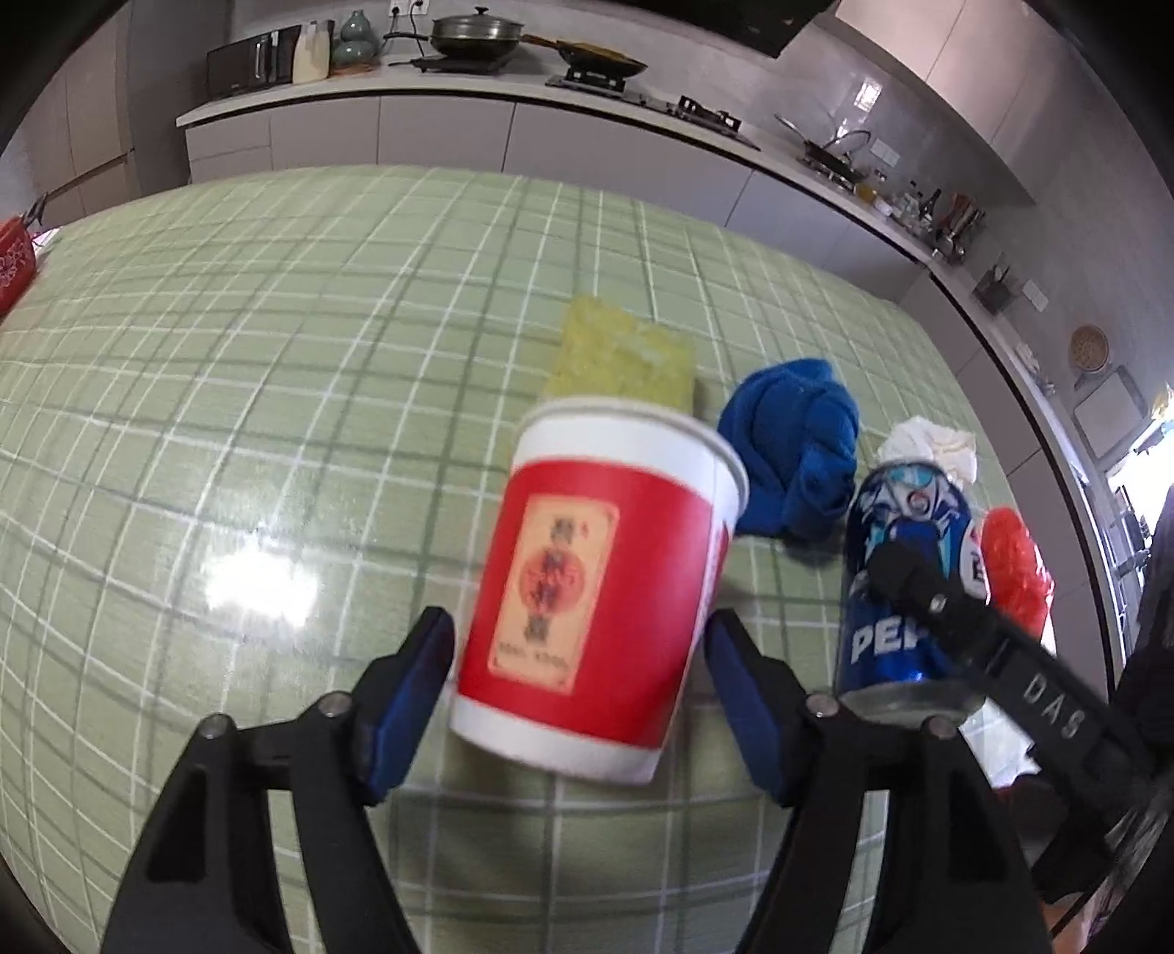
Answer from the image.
Looking at this photo, is the red paper cup seen at column 599, row 588 or the yellow sponge seen at column 624, row 360 farther from where the picture was taken? Tell me briefly. Answer: That would be the yellow sponge.
will need to grip the red paper cup seen at column 599, row 588, how wide is it
Tell me briefly. Answer: Around 51 mm, I'd say.
